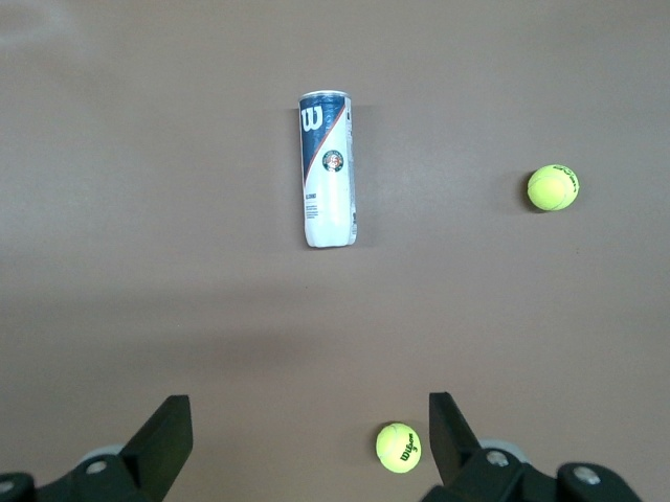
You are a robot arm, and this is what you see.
the can length estimate (cm) ... 21
